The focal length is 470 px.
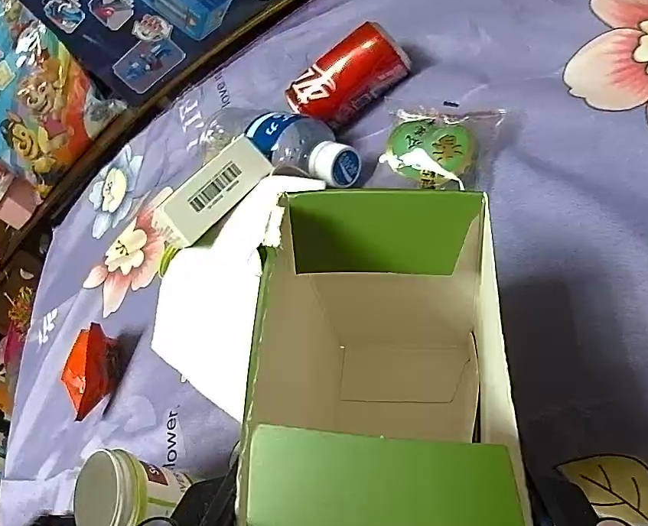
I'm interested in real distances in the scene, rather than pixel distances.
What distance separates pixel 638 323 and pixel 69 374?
0.43 m

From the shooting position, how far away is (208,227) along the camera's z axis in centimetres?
27.4

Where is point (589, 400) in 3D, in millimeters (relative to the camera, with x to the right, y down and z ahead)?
(111, 56, 169)

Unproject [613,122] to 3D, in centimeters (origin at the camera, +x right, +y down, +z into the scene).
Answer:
(16.5, -8.9, 22.9)

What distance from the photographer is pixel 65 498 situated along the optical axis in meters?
0.35

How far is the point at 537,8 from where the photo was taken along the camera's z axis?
0.30m

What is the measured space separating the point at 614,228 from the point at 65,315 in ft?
1.95

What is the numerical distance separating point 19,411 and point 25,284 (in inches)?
33.88

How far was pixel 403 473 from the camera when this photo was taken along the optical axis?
8.3 cm

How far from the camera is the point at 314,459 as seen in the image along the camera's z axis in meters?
0.09

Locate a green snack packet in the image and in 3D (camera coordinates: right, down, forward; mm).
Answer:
(431, 149), at (60, -66, 260)

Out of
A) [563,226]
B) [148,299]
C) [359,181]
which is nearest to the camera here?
[563,226]

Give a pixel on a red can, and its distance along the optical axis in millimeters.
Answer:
(347,73), 348 millimeters

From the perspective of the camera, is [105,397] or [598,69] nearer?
[598,69]

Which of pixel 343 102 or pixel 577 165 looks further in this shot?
pixel 343 102

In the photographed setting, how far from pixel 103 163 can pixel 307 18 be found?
27.31 inches

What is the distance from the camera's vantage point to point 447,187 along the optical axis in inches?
10.11

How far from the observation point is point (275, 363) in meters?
0.12

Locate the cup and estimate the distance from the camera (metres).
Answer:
(118, 497), 0.188 metres

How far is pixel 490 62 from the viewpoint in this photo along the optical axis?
0.32m

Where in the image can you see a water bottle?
(294, 137)
